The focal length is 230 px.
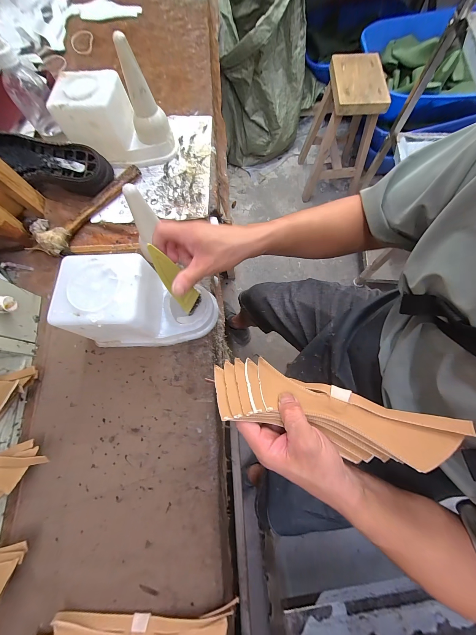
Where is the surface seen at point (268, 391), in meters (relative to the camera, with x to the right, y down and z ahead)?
(0.034, 0.081, 0.251)

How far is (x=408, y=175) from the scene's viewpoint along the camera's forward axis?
11.43 inches

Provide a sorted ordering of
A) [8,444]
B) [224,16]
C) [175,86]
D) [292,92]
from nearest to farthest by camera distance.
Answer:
[8,444] → [175,86] → [224,16] → [292,92]

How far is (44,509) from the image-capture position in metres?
0.314

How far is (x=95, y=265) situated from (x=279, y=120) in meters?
1.383

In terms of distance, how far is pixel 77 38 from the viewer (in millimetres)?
676

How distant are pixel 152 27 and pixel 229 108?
528 mm

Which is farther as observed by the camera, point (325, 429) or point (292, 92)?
point (292, 92)

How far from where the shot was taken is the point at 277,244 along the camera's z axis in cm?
30.5

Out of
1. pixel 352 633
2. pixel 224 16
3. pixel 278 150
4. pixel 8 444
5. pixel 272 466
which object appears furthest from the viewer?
pixel 278 150

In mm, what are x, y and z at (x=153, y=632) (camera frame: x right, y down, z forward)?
(-97, 362, 263)

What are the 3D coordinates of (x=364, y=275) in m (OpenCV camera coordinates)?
(0.525, -0.173, 0.948)

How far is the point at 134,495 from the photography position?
0.316m

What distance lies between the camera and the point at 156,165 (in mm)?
497

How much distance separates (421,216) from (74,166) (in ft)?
1.938

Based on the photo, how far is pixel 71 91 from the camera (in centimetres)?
40.3

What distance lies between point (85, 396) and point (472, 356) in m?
0.501

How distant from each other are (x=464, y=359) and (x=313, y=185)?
1238mm

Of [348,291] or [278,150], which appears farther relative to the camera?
[278,150]

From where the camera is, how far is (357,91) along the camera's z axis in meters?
0.891

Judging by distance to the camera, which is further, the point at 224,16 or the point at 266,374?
the point at 224,16

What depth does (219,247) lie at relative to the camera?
276mm

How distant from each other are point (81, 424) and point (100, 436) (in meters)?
0.036
